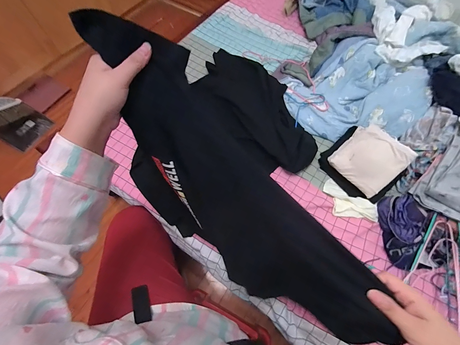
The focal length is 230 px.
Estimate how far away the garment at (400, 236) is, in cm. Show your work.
Opposite edges: (406, 193), (406, 270)
Real size ~ 20.6 cm
Apparent size = 270 - 193 = 77 px
Depth = focal length * real size / apparent size = 230 * 20.6 / 77 = 61.5 cm
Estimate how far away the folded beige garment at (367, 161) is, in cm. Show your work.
Opposite edges: (351, 183), (395, 138)
Real size ~ 18.3 cm
Apparent size = sqrt((395 - 351)**2 + (183 - 138)**2) = 63 px
Depth = focal length * real size / apparent size = 230 * 18.3 / 63 = 66.8 cm
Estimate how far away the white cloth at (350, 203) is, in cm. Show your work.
Opposite edges: (322, 191), (377, 221)
Real size ~ 18.3 cm
Apparent size = sqrt((377 - 322)**2 + (221 - 191)**2) = 63 px
Depth = focal length * real size / apparent size = 230 * 18.3 / 63 = 66.8 cm
